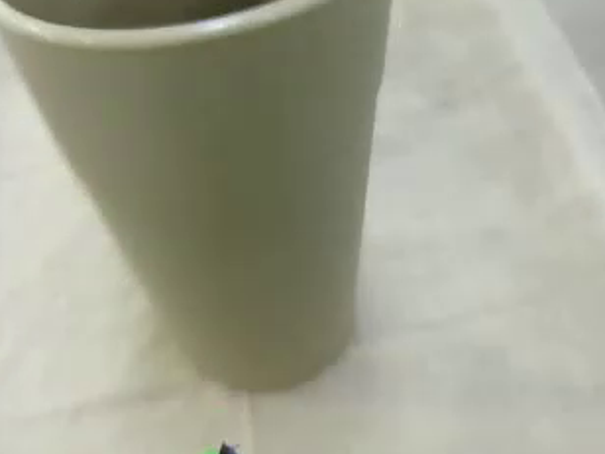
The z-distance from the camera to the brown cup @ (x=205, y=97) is 0.122 meters.
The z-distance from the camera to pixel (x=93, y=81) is 0.120 meters.
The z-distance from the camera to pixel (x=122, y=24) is 0.185 meters.
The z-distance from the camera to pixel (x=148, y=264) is 0.181 meters.
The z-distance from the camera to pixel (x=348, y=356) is 0.252 meters.
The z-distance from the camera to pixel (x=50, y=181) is 0.315 meters.
